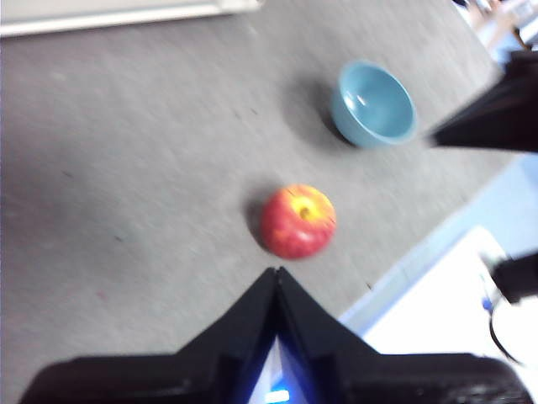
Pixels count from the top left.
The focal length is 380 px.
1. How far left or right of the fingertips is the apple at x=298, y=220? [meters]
0.024 m to the right
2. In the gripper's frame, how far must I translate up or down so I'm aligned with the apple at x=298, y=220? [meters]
0.079 m down
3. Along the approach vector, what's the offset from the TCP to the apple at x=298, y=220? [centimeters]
~23.7 cm
